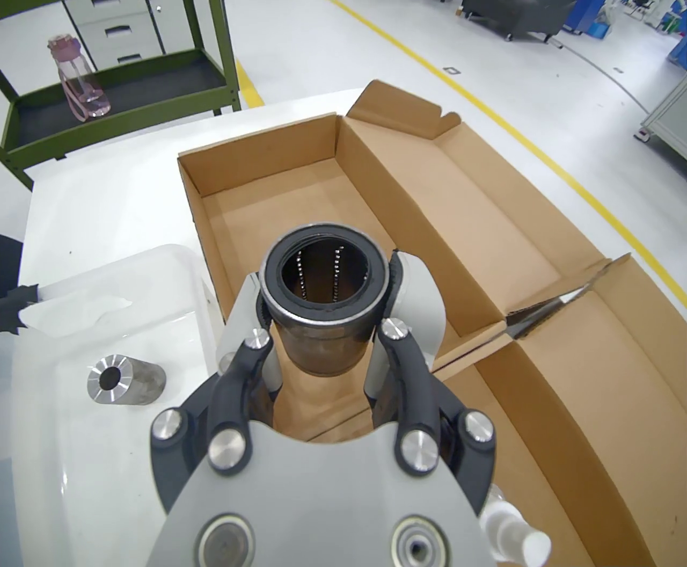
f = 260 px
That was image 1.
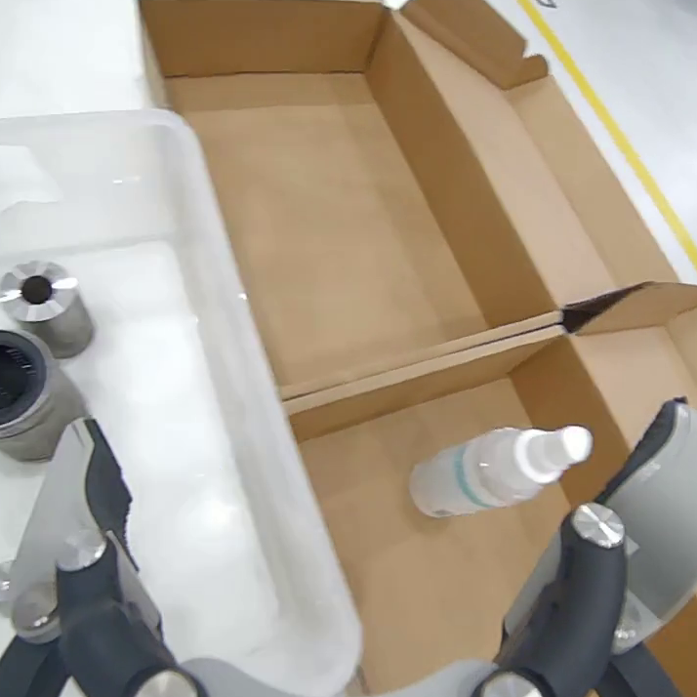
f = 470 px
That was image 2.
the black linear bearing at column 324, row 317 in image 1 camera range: 0.096 metres
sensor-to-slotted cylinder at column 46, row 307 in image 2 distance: 0.244 metres
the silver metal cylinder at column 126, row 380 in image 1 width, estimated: 0.038 metres
